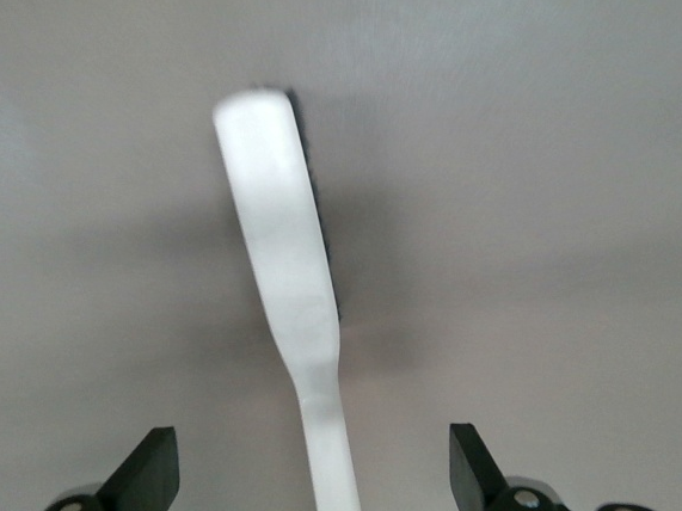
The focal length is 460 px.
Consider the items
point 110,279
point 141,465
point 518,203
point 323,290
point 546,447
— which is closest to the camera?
point 141,465

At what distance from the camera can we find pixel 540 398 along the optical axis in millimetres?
303

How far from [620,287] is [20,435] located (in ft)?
1.363

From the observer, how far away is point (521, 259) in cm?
27.6

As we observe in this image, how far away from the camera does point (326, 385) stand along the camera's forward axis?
258 mm

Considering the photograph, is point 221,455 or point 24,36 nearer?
point 24,36

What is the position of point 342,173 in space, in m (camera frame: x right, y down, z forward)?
(0.001, -0.046, 0.264)

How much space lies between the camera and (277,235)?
0.230m

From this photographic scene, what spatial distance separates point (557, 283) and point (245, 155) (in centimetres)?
19.8

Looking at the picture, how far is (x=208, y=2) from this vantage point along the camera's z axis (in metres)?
0.241

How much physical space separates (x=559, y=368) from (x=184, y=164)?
0.265 metres

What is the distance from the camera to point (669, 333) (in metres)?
0.287

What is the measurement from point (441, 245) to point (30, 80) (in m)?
0.248

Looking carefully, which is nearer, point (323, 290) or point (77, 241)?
point (323, 290)

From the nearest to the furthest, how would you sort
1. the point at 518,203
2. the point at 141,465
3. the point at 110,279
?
the point at 141,465 < the point at 518,203 < the point at 110,279

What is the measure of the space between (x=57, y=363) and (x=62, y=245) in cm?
8.4

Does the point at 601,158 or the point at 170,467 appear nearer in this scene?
the point at 170,467

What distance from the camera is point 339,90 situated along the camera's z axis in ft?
0.825

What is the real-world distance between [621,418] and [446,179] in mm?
205

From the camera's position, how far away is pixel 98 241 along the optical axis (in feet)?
0.922

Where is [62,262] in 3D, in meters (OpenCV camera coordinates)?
(-0.172, 0.004, 0.286)

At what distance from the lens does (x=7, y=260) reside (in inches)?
11.29

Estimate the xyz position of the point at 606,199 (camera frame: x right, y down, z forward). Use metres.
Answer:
(0.153, -0.032, 0.264)
